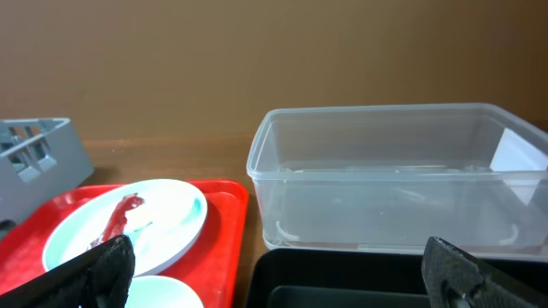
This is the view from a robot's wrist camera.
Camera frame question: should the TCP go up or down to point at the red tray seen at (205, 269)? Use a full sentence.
Pointing the TCP at the red tray means moving it in the image down.
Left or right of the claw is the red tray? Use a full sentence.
From the hand's current position, the red tray is to the left.
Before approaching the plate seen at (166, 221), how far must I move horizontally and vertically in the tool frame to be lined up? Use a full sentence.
To center the plate seen at (166, 221) on the tool axis, the gripper moves 5.7 inches left and 7.2 inches down.
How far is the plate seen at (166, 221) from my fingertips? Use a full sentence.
The distance from the fingertips to the plate seen at (166, 221) is 13.1 inches.
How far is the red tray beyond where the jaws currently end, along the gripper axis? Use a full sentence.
Only counting the approach direction, the red tray is forward of the fingertip plane by 6.4 inches.
